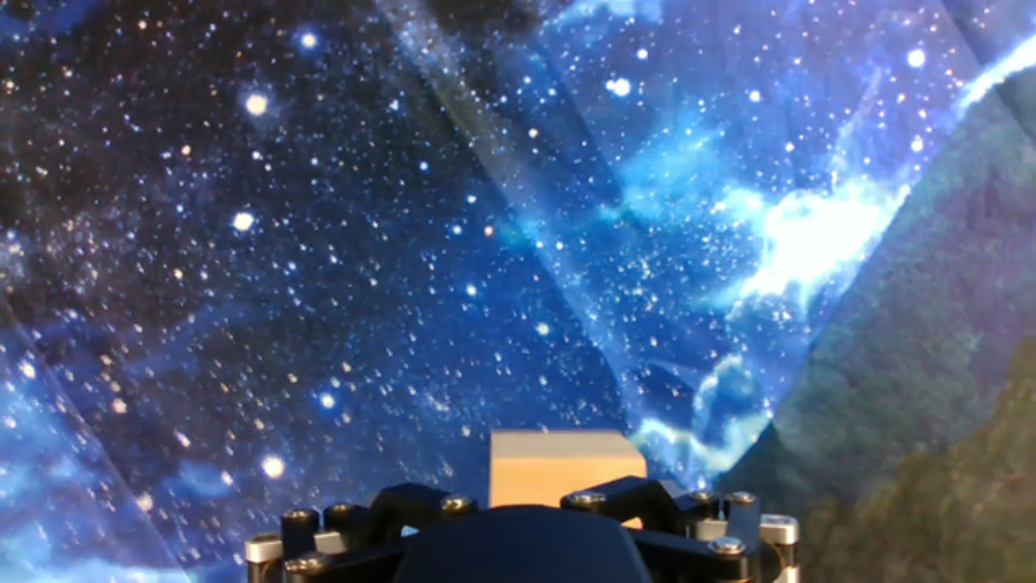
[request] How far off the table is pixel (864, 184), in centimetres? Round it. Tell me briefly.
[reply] It's 0cm up.
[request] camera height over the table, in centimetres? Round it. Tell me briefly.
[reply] It's 34cm up.
